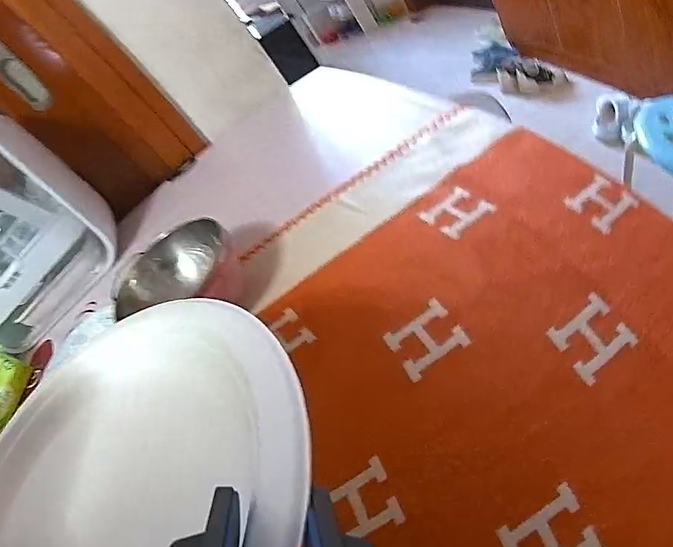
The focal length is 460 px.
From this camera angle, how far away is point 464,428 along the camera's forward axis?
0.244 m

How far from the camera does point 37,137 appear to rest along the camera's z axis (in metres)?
0.563

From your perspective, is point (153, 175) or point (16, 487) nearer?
point (16, 487)

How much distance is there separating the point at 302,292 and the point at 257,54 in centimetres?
47.0

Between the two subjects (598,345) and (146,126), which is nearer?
(598,345)

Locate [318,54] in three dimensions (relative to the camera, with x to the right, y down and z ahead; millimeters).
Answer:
(-70, -1542, 2930)

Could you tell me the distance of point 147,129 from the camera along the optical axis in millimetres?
630

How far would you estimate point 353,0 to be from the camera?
2749 millimetres

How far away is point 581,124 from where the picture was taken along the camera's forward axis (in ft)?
4.816

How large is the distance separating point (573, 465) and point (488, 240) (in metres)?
0.172

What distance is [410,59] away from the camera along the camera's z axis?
91.40 inches

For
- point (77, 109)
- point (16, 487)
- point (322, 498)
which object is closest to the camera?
point (322, 498)

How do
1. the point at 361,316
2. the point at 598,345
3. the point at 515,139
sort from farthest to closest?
the point at 515,139, the point at 361,316, the point at 598,345

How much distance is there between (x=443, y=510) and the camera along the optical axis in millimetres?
217

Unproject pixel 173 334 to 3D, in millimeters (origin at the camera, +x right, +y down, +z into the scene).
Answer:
(-73, 26, 196)

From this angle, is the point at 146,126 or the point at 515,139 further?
the point at 146,126

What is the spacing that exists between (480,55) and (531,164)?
6.545 ft

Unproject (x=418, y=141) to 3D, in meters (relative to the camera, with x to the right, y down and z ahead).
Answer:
(0.083, -0.135, 0.441)

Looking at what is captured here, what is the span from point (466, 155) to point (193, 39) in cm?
44.6

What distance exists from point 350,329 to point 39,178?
1.395 ft

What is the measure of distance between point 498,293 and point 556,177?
0.125 m

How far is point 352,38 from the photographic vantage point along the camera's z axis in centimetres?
291.3

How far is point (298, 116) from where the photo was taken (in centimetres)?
60.1
